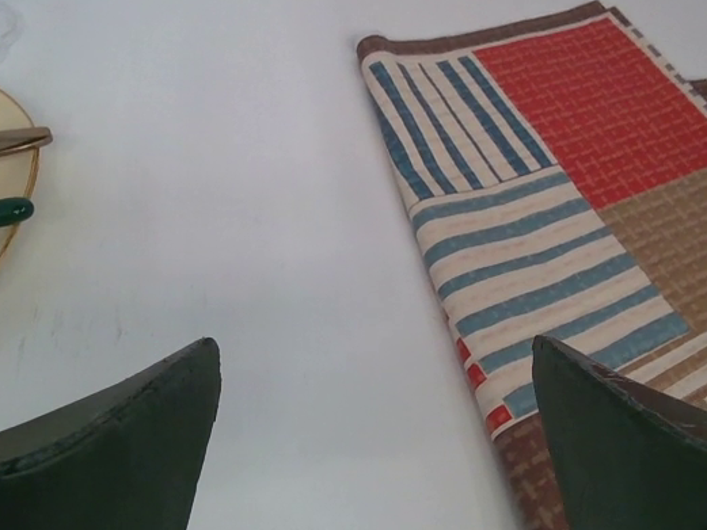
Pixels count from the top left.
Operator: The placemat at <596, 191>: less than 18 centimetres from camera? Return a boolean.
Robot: False
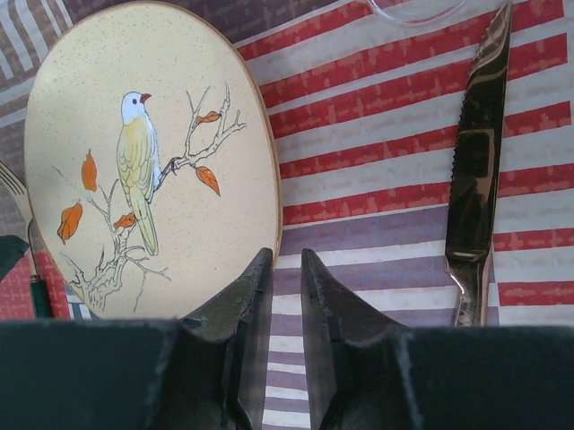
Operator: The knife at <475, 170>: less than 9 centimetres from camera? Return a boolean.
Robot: False
